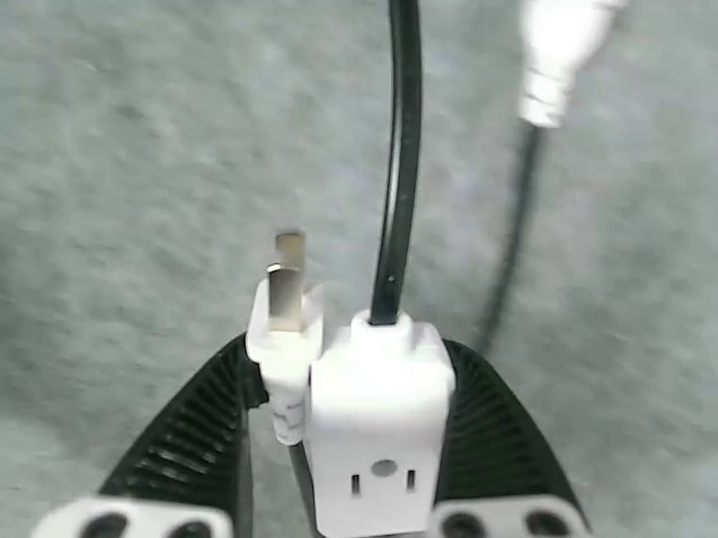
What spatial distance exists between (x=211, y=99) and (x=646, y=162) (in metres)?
0.142

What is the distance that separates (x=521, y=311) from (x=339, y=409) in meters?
0.106

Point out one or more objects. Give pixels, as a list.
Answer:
- white socket (377,437)
- plug (283,319)

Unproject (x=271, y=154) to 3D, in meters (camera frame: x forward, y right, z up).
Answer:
(0.173, -0.030, 0.039)

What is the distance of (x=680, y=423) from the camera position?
20.9 cm

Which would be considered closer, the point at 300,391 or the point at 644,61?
the point at 300,391

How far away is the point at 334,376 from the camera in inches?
4.32

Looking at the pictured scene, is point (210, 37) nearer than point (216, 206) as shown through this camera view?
Yes

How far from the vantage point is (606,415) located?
211 mm

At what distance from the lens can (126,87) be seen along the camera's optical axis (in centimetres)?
16.7

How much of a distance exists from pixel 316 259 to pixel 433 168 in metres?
0.055

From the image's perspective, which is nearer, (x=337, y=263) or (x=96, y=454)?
(x=337, y=263)

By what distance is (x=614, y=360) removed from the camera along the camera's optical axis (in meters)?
0.198

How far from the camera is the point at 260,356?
0.367 feet

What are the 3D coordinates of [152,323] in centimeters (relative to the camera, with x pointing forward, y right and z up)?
(21.1, -8.5, -2.2)

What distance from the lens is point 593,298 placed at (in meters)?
0.187

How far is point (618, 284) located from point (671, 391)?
5.7 centimetres

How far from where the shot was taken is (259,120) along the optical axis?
6.63 inches
